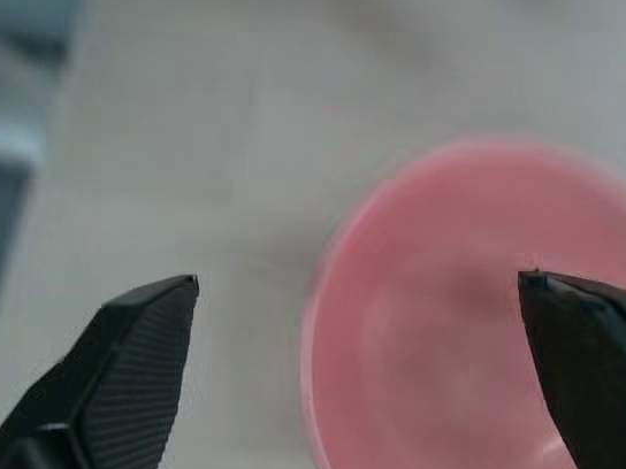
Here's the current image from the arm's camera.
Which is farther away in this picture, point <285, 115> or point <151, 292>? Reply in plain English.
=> It's point <285, 115>.
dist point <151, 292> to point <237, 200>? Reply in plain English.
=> 9.3 cm
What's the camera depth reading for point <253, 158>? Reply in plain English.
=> Roughly 18.0 cm from the viewpoint.
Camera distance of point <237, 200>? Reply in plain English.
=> 17.5 cm, roughly.
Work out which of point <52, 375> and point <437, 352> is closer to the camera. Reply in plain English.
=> That would be point <52, 375>.
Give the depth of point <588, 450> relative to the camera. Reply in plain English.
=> Estimated at 7.5 cm.
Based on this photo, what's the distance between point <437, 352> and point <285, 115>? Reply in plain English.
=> Roughly 11.2 cm in a straight line.
